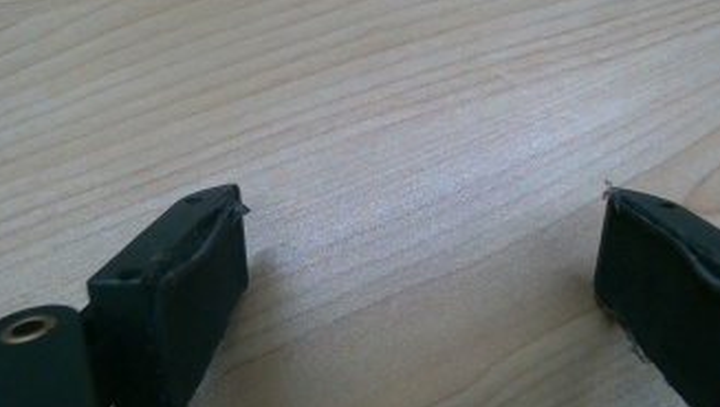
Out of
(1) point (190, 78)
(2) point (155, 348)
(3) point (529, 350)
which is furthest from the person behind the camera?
(1) point (190, 78)

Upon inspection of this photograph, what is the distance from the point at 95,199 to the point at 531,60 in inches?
4.86

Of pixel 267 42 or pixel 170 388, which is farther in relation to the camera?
pixel 267 42

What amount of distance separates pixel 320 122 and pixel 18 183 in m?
0.076

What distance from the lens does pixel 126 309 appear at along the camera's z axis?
2.51 inches

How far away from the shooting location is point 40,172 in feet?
0.399

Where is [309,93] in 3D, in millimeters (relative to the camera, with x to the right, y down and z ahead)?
(-14, -30, 132)

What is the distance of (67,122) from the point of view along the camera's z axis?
0.420ft

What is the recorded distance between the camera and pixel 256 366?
10.4cm

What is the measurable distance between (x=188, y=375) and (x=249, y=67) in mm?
90

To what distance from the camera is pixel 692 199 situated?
120 millimetres

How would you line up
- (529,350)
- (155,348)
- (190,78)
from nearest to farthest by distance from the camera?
(155,348), (529,350), (190,78)

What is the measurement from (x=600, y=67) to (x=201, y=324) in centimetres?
12.7

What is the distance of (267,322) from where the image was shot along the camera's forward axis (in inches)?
4.23

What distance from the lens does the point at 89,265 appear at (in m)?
0.112

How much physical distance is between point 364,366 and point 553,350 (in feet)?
0.137

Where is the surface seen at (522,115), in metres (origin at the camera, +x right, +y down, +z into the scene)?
(0.045, -0.024, 0.129)

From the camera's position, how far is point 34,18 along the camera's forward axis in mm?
144

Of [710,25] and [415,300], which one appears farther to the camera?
[710,25]

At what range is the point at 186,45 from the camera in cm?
13.9

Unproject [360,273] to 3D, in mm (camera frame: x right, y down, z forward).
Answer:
(0, 16, 112)

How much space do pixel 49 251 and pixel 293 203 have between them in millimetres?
57

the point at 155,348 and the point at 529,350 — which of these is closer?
the point at 155,348
